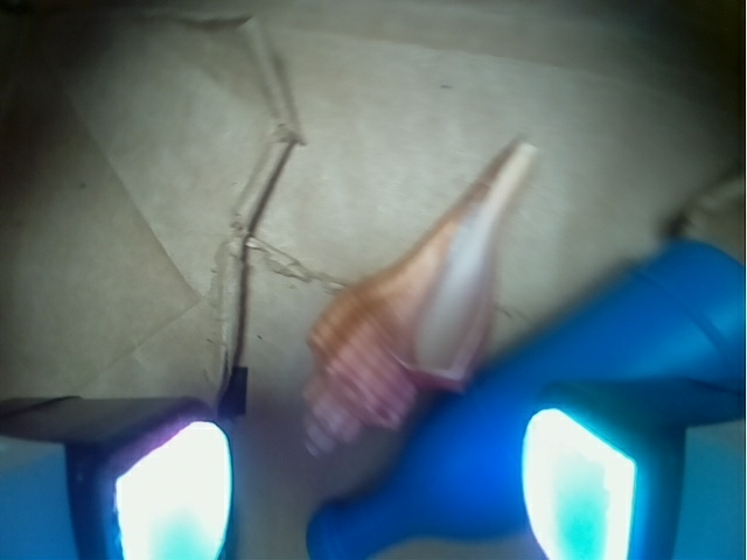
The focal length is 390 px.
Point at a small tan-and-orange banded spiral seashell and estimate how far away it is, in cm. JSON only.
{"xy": [409, 329], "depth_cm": 9.1}
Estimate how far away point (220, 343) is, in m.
0.102
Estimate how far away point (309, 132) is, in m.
0.099
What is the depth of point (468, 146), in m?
0.096
